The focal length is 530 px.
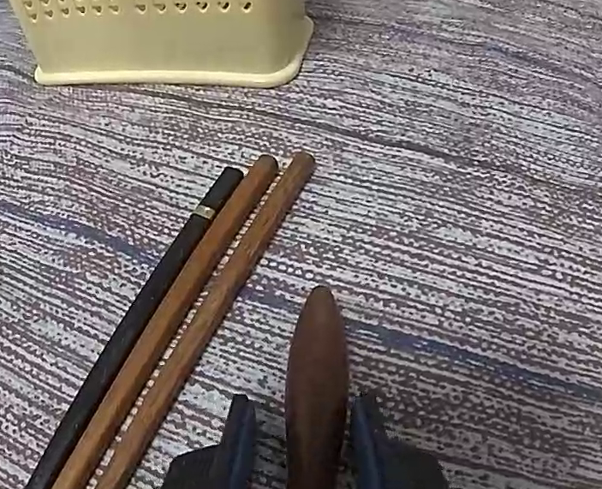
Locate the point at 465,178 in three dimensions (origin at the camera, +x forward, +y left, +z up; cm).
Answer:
(17.5, -5.7, 2.3)

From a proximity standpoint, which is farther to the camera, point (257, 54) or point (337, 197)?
point (257, 54)

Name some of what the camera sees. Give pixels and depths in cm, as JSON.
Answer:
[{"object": "spoon", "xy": [314, 452], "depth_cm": 11.3}]

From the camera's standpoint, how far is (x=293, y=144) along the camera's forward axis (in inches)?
7.44

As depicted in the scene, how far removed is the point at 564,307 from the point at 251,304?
0.093 m

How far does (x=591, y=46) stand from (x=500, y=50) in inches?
2.43

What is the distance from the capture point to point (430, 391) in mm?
130

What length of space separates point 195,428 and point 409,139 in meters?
0.125

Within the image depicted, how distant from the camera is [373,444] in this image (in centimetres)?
9.3

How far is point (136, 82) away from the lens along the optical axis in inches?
8.68

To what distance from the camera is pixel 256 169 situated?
0.175m

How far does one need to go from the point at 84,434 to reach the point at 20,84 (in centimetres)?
18.8

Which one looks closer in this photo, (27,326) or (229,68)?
(27,326)

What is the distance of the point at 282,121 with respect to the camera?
0.648 feet

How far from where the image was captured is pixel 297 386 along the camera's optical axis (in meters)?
0.125

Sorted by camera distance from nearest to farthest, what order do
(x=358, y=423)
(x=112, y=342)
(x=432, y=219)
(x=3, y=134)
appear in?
1. (x=358, y=423)
2. (x=112, y=342)
3. (x=432, y=219)
4. (x=3, y=134)

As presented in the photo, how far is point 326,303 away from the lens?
0.450 feet

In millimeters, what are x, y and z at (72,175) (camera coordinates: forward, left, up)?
(182, 85, 26)
